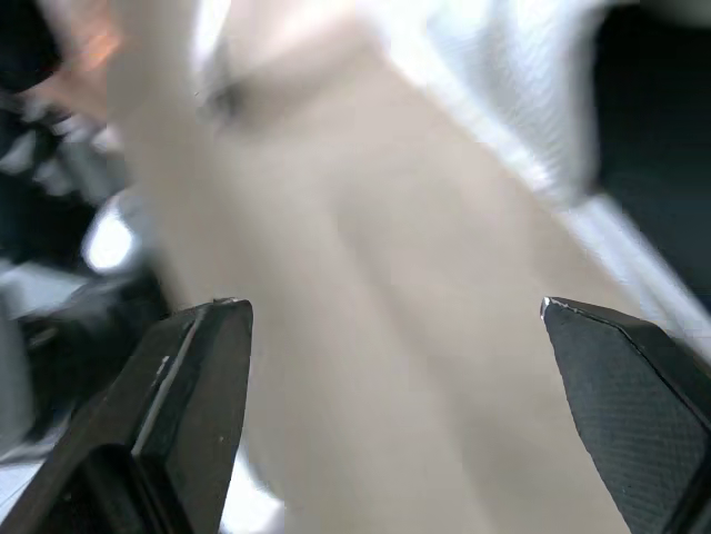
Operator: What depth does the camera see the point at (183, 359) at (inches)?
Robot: About 2.6 in from the camera.
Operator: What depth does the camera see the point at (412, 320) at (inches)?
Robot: About 5.8 in from the camera.
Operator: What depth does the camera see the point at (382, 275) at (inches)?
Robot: About 6.2 in from the camera.
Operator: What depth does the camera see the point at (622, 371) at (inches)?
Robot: About 2.8 in from the camera.
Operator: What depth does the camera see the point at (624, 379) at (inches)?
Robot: About 2.8 in from the camera.
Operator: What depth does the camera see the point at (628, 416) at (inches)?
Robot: About 2.8 in from the camera.
